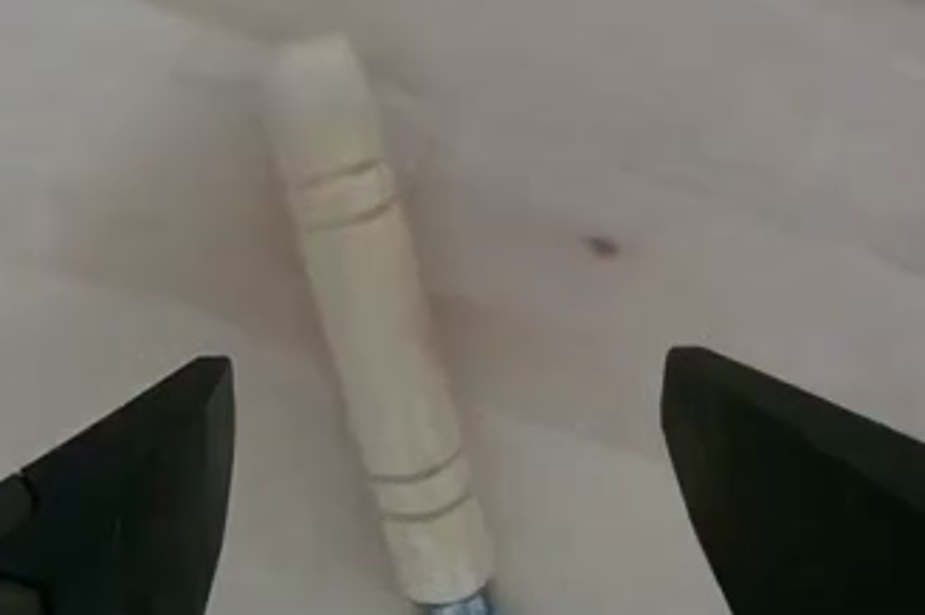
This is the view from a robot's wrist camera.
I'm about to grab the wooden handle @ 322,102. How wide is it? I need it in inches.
0.7 inches
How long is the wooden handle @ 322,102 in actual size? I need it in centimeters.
10.1 centimeters
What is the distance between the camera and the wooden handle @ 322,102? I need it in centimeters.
14.8 centimeters
